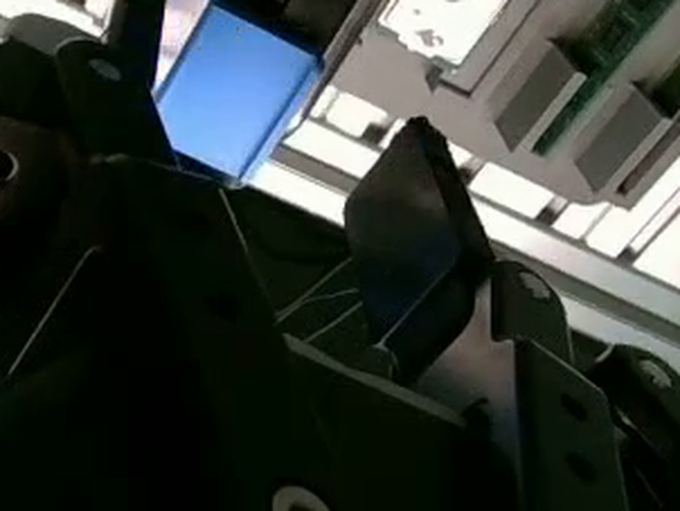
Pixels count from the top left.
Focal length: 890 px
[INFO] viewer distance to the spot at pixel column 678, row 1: 27.7 cm.
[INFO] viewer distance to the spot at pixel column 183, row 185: 9.3 cm.
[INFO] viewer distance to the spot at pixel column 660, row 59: 31.8 cm.
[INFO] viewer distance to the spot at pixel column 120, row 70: 11.2 cm.
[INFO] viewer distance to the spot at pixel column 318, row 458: 7.4 cm.
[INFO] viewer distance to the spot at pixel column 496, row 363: 11.0 cm.
